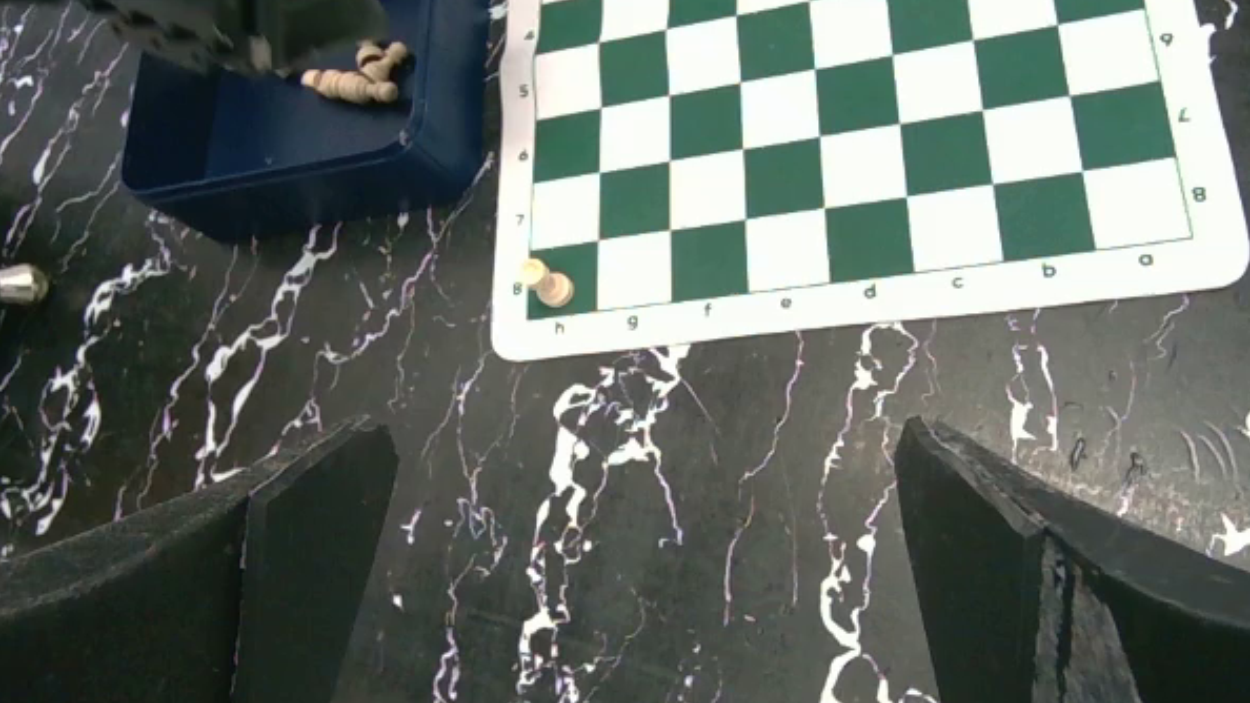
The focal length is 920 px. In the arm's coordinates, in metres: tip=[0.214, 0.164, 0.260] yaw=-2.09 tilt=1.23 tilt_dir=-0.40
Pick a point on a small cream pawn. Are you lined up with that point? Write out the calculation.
Small cream pawn: pixel (550, 285)
Going straight down, the gripper lands at: (856, 564)
Gap right in the image ≈ -0.130 m
Gap up in the image ≈ 0.132 m
Image right, in the arm's axes = (cos(yaw), sin(yaw)) = (cos(-2.09), sin(-2.09)) = (-0.496, -0.868)
Image up, in the arm's axes = (-sin(yaw), cos(yaw)) = (0.868, -0.496)
Move = gap right * image right + gap up * image up = -0.130 * (-0.496, -0.868) + 0.132 * (0.868, -0.496) = (0.179, 0.047) m
Goal = tip + move = (0.214, 0.164) + (0.179, 0.047) = (0.393, 0.211) m
Distance to move = sqrt(0.179^2 + 0.047^2) = 0.185 m
Lined up (within 0.02 m)? 0.185 >= 0.02, so no
